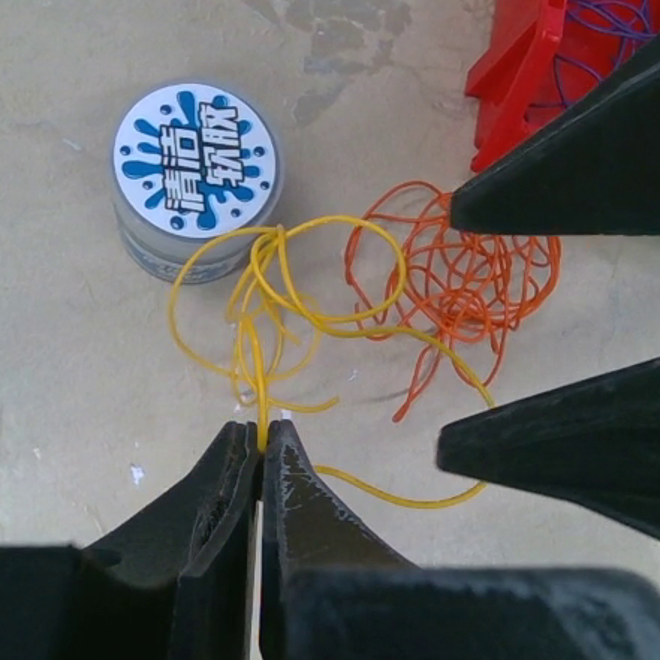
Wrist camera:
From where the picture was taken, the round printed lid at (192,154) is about 23 cm away.
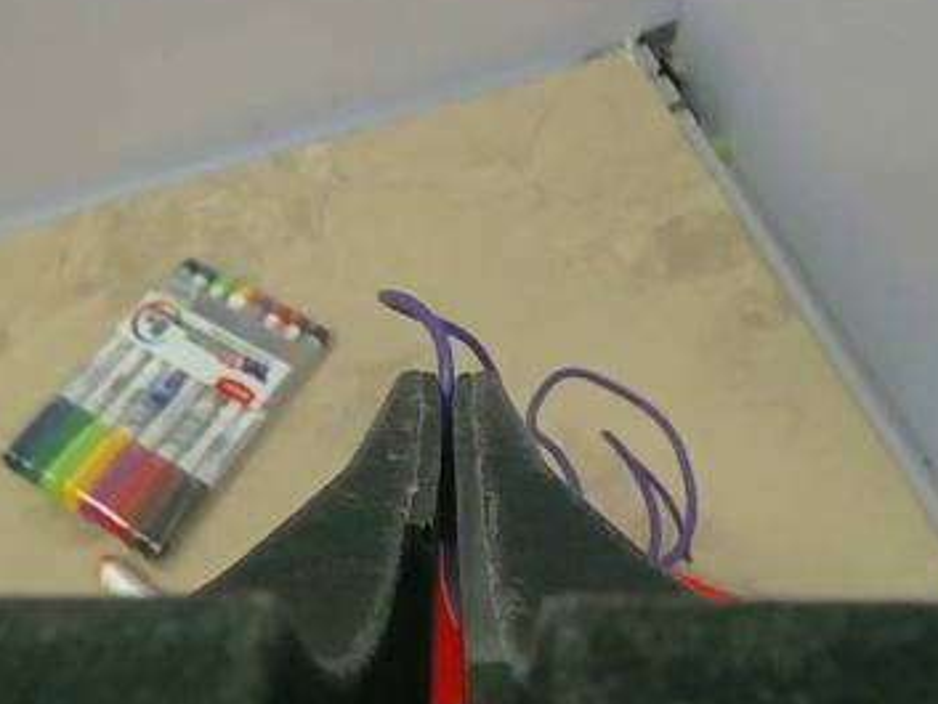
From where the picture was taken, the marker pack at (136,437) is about 56 cm away.
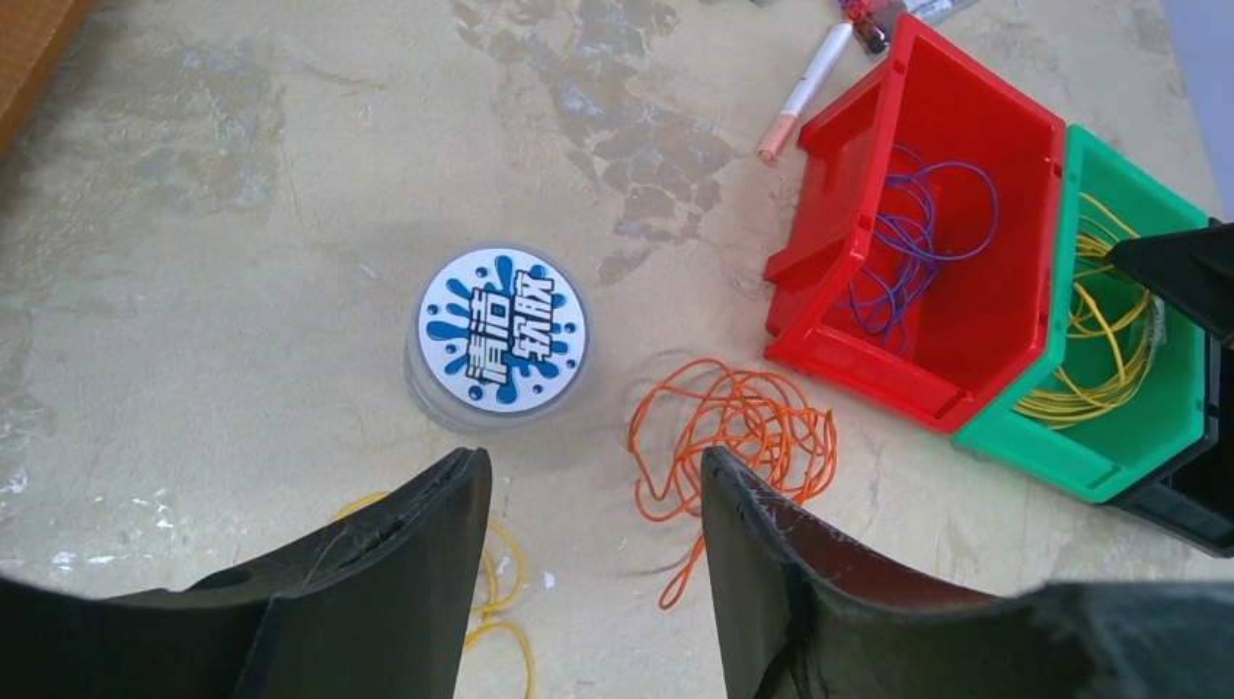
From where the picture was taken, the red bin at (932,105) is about 34 cm away.
